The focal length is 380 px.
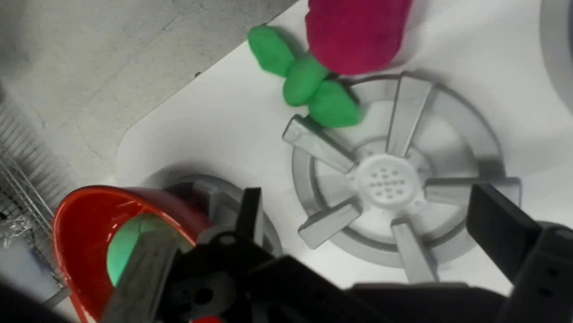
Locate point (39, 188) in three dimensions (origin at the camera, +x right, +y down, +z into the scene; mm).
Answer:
(-778, 86, 1229)

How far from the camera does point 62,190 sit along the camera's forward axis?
1.182 m

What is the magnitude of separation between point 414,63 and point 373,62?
3.5 cm

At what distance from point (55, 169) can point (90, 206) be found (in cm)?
101.3

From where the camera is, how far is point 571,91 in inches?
7.36

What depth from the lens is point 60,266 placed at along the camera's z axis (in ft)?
1.021

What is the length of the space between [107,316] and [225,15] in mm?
749

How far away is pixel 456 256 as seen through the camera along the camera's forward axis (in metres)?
0.241

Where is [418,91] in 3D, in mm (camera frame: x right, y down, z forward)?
(71, -38, 203)

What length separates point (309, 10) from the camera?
0.231 meters

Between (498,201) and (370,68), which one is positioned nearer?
(498,201)

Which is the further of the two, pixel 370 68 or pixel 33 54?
pixel 33 54

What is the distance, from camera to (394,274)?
27.7 centimetres

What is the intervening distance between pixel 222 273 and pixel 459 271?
201mm

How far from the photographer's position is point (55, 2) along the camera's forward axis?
912 millimetres

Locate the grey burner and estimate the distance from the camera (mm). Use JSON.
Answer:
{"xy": [387, 181], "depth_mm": 239}

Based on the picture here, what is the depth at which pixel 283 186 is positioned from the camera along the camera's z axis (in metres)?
0.288

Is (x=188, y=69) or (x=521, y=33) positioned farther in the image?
(x=188, y=69)
